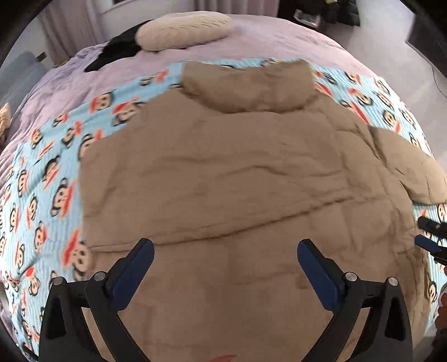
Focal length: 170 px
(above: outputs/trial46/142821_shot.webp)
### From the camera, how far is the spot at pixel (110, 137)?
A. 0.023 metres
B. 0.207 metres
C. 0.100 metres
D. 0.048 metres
B. 0.207 metres

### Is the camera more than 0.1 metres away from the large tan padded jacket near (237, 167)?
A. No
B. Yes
B. Yes

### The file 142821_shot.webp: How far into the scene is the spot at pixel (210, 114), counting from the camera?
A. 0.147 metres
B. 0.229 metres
B. 0.229 metres

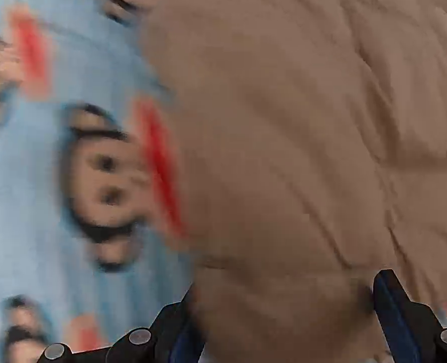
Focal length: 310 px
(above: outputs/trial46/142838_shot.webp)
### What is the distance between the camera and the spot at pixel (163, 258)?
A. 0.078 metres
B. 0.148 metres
B. 0.148 metres

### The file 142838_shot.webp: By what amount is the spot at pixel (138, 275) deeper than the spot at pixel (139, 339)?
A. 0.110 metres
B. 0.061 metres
B. 0.061 metres

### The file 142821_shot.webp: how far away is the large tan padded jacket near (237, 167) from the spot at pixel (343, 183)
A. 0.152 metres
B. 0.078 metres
A. 0.152 metres

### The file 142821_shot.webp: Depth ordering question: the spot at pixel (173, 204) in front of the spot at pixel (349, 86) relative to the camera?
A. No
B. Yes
B. Yes

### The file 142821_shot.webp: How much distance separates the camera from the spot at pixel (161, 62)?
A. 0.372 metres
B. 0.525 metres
A. 0.372 metres

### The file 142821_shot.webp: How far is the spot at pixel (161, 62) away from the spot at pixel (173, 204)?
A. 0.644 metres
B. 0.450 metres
B. 0.450 metres

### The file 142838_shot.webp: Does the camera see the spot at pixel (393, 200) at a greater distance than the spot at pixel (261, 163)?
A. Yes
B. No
A. Yes

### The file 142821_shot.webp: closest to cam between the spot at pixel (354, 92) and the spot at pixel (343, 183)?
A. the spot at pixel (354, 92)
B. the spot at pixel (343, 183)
B. the spot at pixel (343, 183)

